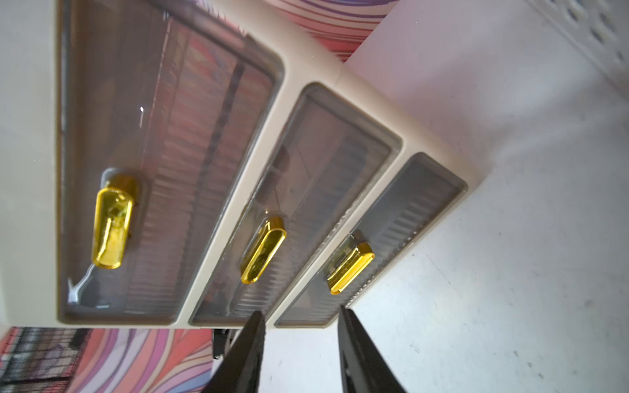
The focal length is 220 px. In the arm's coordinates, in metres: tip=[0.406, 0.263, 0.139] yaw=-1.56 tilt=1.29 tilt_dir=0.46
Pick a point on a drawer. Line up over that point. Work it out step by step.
Drawer: pixel (335, 149)
Where the gripper would land: (458, 335)
Offset right in the image: about 0.026 m, after correcting for the viewing angle (in raw pixels, the point is left of the landing spot)
Offset up in the image: about 0.074 m
Image right, in the arm's axes = (cos(yaw), sin(yaw)) = (cos(-1.56), sin(-1.56)) = (0.011, -1.000)
Image up, in the arm's axes = (-sin(yaw), cos(yaw)) = (1.000, 0.011)
Move = offset right * image right + offset up * image up = 0.026 * (0.011, -1.000) + 0.074 * (1.000, 0.011) = (0.074, -0.025) m
Goal = tip + move = (0.406, 0.263) + (0.074, -0.025) = (0.480, 0.238) m
Distance to move = sqrt(0.074^2 + (-0.025)^2) = 0.078 m
Lined up already (within 0.02 m)? 0.078 >= 0.02, so no
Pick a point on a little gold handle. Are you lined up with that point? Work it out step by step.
Little gold handle: pixel (116, 197)
Where the gripper would land: (458, 335)
Offset right in the image: about -0.028 m
Offset up in the image: about 0.042 m
Image right, in the arm's axes = (cos(yaw), sin(yaw)) = (cos(-1.56), sin(-1.56)) = (0.011, -1.000)
Image up, in the arm's axes = (-sin(yaw), cos(yaw)) = (1.000, 0.011)
Move = offset right * image right + offset up * image up = -0.028 * (0.011, -1.000) + 0.042 * (1.000, 0.011) = (0.042, 0.028) m
Goal = tip + move = (0.406, 0.263) + (0.042, 0.028) = (0.448, 0.291) m
Distance to move = sqrt(0.042^2 + 0.028^2) = 0.050 m
Lined up (within 0.02 m)? 0.050 >= 0.02, so no
